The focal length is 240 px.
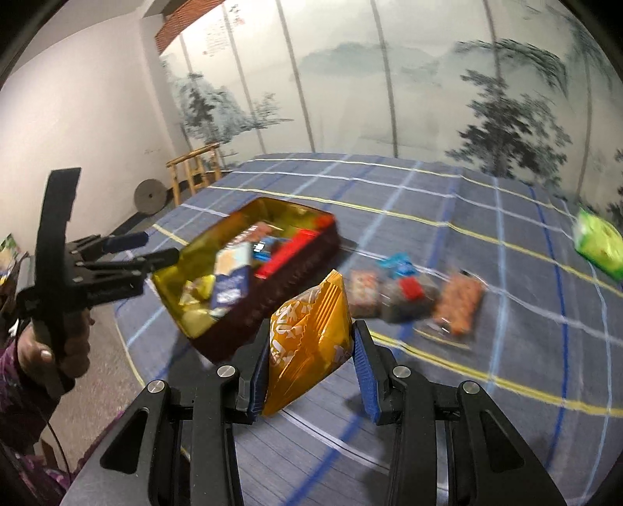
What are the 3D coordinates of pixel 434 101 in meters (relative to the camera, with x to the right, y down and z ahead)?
(0.512, -0.684, 0.743)

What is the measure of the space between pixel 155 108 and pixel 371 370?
352.1cm

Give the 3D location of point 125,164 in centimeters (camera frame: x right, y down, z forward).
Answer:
(-235.1, -124.3, 212.3)

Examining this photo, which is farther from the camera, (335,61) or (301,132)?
(301,132)

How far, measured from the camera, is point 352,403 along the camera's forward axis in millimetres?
179

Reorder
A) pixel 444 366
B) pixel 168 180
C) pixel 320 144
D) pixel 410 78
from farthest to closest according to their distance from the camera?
pixel 168 180, pixel 320 144, pixel 410 78, pixel 444 366

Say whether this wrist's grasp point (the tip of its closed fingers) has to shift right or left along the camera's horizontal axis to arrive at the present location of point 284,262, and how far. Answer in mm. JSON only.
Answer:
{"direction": "left", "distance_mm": 31}

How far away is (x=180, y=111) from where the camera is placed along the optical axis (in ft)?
5.427

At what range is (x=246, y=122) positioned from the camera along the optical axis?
4.817 feet

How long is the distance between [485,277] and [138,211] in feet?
11.040

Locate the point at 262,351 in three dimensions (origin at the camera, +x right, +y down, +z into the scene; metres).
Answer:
(-0.021, 0.036, 0.093)

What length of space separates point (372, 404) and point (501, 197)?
0.505m

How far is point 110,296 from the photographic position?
13.4cm

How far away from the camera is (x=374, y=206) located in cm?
40.3

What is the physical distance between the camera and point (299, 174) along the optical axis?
1.947 feet

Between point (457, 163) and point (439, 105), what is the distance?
10.81 inches

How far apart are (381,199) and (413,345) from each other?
0.948ft

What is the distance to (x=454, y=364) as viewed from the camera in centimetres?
18.1

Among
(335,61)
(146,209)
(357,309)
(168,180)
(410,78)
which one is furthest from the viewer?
(168,180)

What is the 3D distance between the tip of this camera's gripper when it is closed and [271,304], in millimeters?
141

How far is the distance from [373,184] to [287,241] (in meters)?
0.242

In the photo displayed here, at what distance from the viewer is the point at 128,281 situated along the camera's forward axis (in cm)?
14.5

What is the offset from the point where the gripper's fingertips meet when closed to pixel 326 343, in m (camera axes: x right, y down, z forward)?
(0.005, -0.002, -0.028)

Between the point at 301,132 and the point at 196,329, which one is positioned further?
the point at 301,132

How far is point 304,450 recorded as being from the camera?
0.505 ft

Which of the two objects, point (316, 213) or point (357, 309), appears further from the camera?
point (316, 213)

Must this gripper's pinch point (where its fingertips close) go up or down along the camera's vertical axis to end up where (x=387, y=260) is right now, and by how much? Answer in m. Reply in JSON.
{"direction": "up", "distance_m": 0.040}
